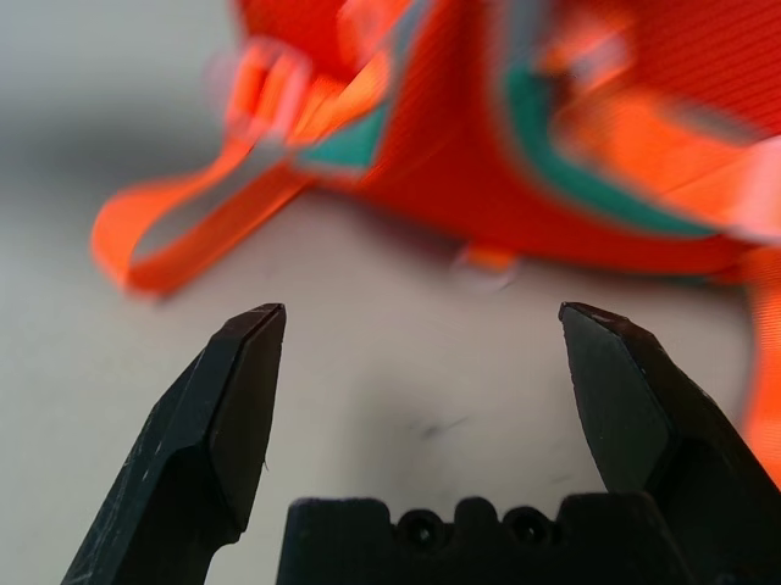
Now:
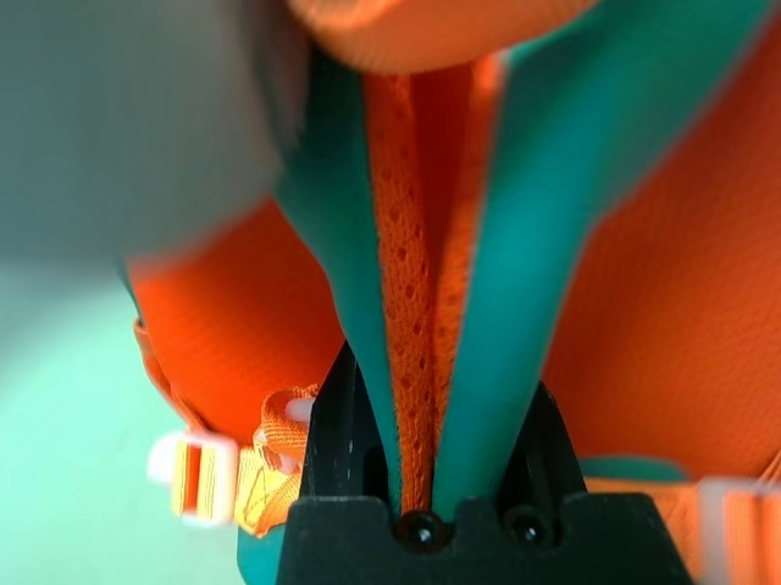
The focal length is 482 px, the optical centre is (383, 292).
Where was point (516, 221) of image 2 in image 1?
out of view
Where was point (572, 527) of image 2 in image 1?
on the gripper
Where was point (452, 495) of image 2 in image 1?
moved
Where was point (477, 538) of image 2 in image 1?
on the gripper
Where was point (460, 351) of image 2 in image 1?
moved
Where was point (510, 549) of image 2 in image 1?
on the gripper
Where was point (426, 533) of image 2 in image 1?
on the gripper
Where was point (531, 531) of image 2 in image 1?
on the gripper
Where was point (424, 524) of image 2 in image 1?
on the gripper
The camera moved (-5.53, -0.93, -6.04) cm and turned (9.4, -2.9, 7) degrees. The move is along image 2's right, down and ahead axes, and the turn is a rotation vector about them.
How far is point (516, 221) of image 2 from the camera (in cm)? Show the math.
In image 1: out of view, so can't triangulate
Estimated depth ≈ 6.2 cm
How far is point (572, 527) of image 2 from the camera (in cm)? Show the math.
In image 1: it moves with the camera, so can't triangulate
Estimated depth ≈ 6.2 cm
